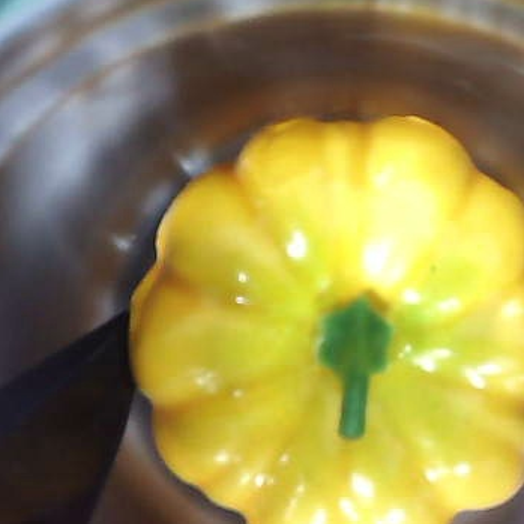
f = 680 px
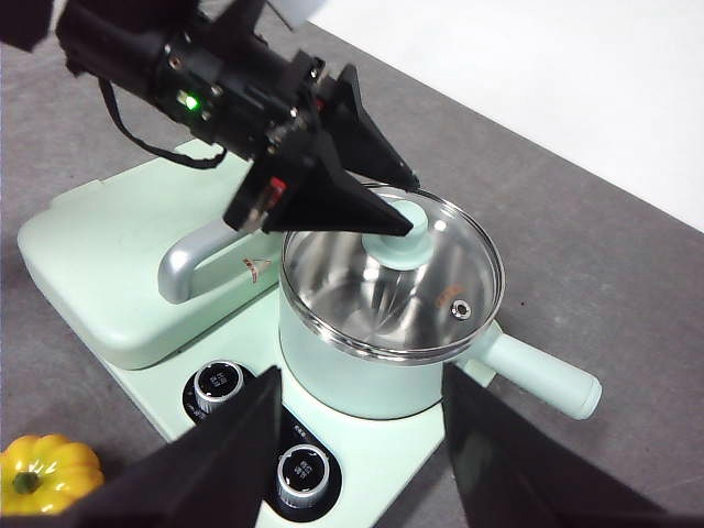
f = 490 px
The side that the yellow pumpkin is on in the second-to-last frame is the right.
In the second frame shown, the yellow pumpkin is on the left.
